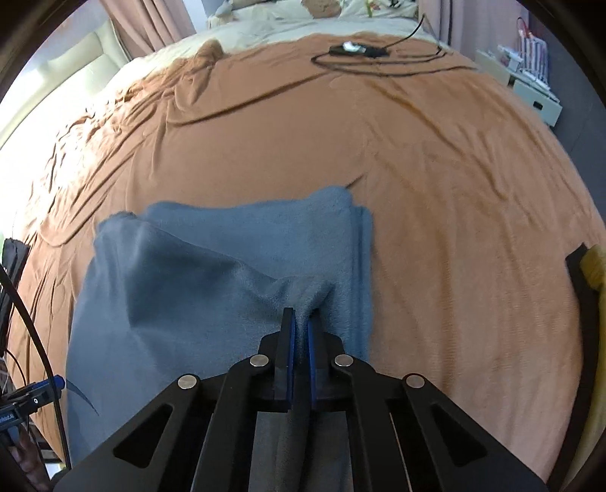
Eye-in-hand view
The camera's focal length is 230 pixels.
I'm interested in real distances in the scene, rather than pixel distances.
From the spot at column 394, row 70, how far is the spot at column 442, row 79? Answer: 0.092 m
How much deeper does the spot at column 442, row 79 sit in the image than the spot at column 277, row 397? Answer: 0.220 m
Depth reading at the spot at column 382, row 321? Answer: 0.175 m
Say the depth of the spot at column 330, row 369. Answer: 0.079 m
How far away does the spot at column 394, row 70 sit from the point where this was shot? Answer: 0.308 m
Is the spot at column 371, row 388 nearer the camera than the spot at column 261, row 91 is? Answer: yes
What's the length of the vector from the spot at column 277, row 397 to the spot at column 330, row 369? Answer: 0.022 m
